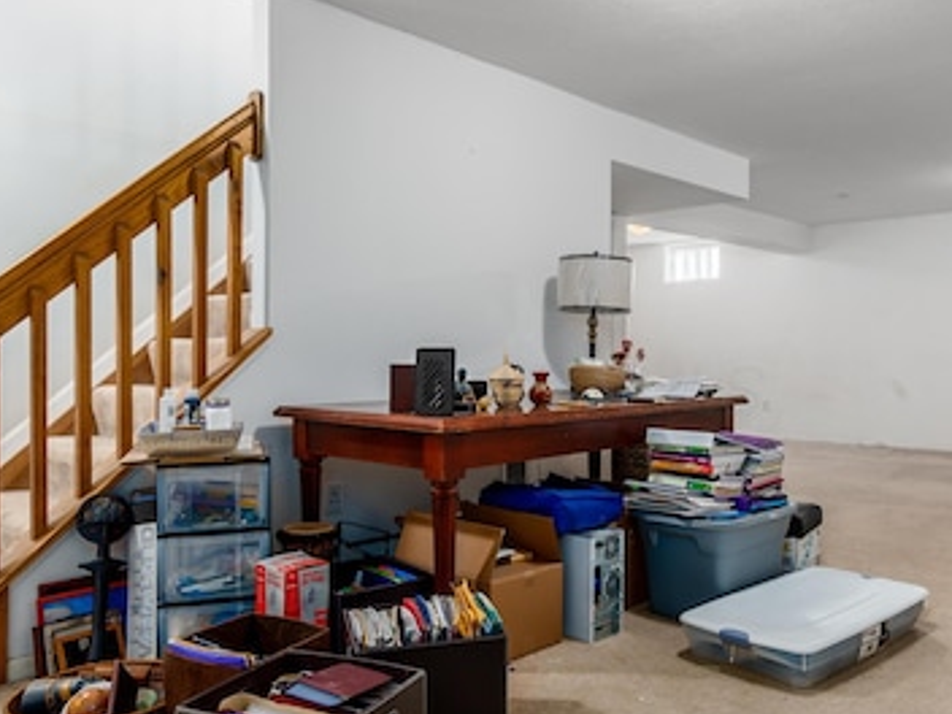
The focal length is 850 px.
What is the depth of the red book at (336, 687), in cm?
167.4
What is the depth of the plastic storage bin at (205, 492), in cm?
236.7
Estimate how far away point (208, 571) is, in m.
2.346
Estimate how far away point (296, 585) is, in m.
2.266
